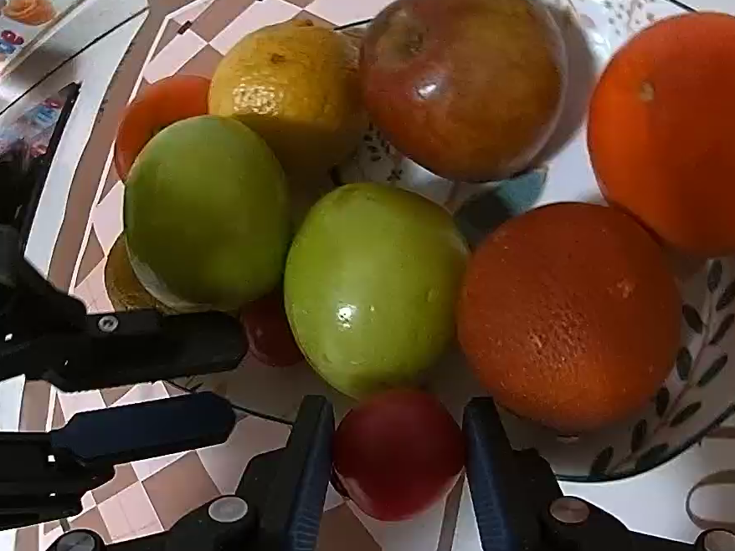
Is this statement true or false: the small red fruit at pixel 398,452 is smaller than the red-brown apple in real life?
True
If you swept your eyes up from the bottom edge of the picture, which of the small red fruit at pixel 398,452 or the red-brown apple would you come to first?
The small red fruit
If the gripper ignored the item closer to the image's top edge, which of the red-brown apple or the small red fruit at pixel 398,452 would it pick?
The small red fruit
